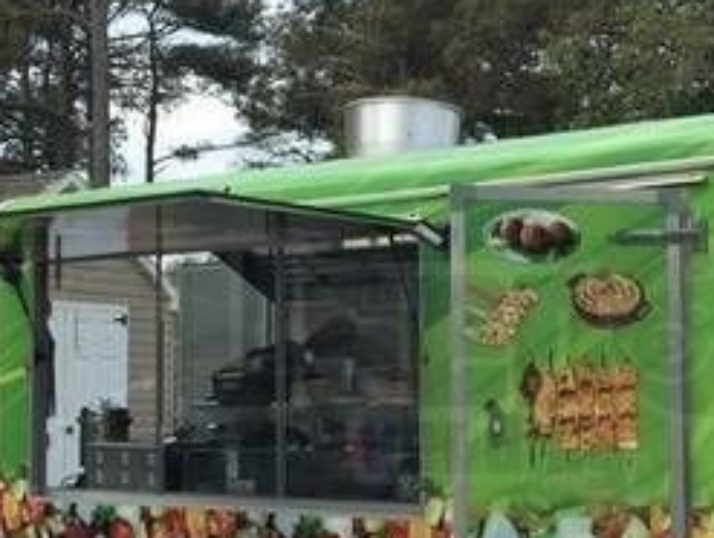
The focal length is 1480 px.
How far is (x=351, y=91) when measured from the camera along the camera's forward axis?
84.7ft

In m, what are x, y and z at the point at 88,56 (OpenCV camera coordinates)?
(-5.72, -4.54, 33.00)

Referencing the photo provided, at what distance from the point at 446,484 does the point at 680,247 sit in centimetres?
132

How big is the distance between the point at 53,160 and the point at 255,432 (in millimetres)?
27651

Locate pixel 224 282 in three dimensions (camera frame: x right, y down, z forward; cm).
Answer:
(-61, 6, 703)

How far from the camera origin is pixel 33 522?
24.3 feet

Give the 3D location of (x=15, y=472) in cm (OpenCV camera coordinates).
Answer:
(-169, 102, 758)

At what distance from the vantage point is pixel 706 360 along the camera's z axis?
205 inches

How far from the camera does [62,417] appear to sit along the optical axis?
24.8 ft

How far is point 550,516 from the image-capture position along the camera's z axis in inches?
214

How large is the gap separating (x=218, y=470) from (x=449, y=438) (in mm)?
1442

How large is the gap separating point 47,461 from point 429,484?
7.97 feet

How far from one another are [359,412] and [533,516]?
1103mm

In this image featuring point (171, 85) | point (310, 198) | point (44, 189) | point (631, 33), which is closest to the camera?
point (310, 198)

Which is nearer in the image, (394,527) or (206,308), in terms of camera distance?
(394,527)

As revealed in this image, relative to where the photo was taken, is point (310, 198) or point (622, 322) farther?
point (310, 198)

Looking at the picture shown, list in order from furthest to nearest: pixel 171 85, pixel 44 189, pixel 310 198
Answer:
pixel 171 85, pixel 44 189, pixel 310 198

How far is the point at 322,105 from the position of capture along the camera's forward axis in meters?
27.6

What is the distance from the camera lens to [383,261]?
6.32 m

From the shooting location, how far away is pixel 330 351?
6482mm

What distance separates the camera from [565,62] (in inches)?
817

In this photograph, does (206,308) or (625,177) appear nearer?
(625,177)

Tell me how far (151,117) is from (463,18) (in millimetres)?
10970
